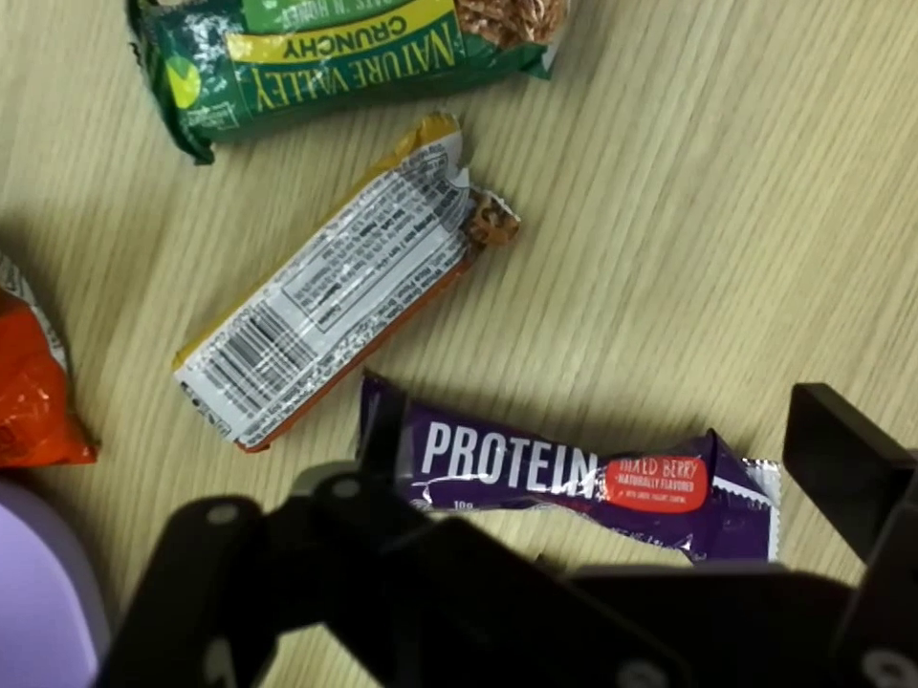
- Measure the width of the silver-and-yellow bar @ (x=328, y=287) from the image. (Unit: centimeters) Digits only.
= 3.8
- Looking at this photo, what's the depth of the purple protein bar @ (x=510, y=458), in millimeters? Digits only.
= 225
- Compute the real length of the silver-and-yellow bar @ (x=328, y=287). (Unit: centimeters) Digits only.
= 11.6
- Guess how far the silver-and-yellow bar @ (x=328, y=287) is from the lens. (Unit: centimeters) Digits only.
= 21.4
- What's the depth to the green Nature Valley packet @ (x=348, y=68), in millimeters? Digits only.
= 201
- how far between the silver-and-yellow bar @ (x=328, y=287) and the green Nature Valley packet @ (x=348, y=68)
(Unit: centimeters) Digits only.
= 6.4
